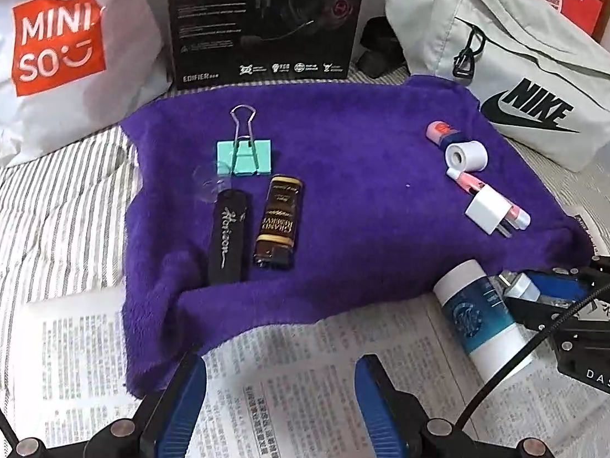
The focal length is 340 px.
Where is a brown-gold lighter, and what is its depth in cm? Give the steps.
Location: (275, 243)
Endpoints: (262, 220), (297, 225)
Apparent span = √((297 - 262)² + (225 - 220)²) = 35 px
Actual span ≈ 2.3 cm
Depth = focal length × actual span / apparent span = 340 × 2.3 / 35 = 22.3 cm
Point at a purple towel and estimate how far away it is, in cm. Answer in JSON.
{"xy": [382, 229], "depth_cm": 22.9}
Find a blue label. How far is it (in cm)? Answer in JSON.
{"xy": [478, 314], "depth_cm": 17.0}
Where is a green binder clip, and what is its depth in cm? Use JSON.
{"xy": [247, 156], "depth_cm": 24.6}
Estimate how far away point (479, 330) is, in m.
0.17
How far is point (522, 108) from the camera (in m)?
0.28
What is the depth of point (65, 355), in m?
0.17
